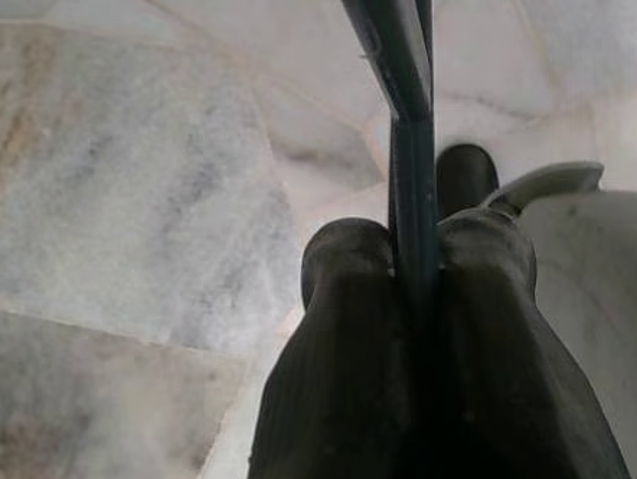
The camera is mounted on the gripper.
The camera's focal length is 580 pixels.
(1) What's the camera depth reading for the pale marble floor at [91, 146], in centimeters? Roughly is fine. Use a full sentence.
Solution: The distance from the camera to the pale marble floor at [91, 146] is 64 cm.
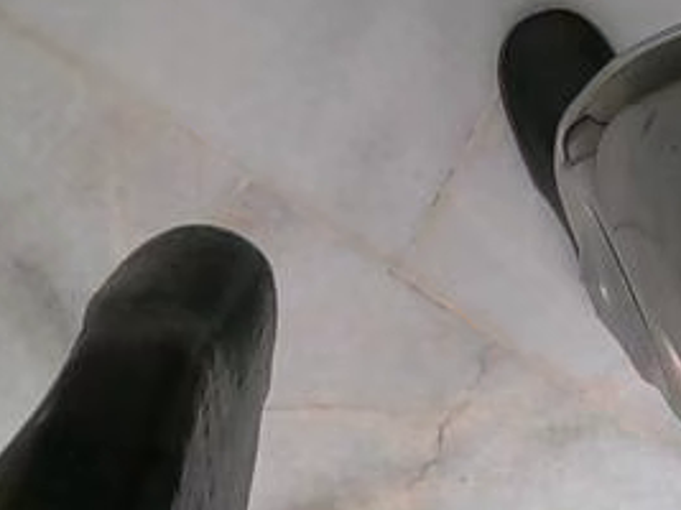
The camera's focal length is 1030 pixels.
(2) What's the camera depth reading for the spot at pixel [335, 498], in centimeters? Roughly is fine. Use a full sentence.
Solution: The distance from the camera to the spot at pixel [335, 498] is 65 cm.
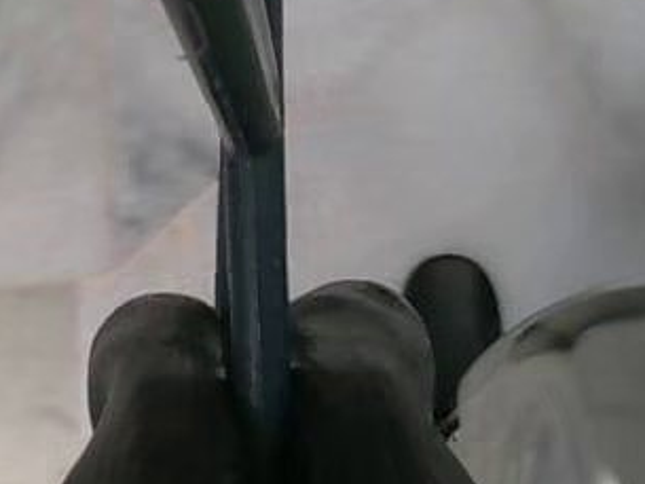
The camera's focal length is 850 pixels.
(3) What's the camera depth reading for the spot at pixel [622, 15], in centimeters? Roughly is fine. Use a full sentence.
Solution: The distance from the camera to the spot at pixel [622, 15] is 64 cm.
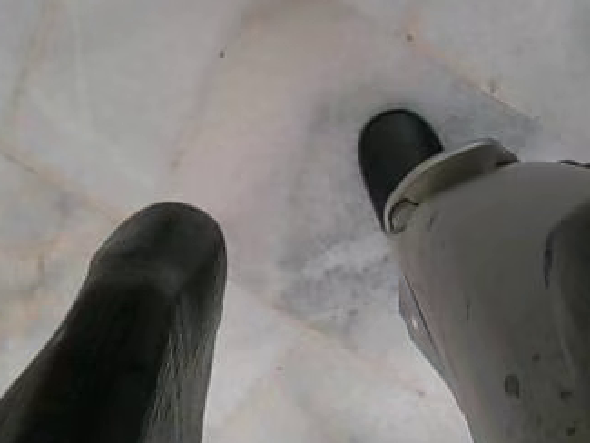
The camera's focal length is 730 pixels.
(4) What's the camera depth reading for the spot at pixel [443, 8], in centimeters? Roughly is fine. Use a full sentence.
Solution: The distance from the camera to the spot at pixel [443, 8] is 57 cm.
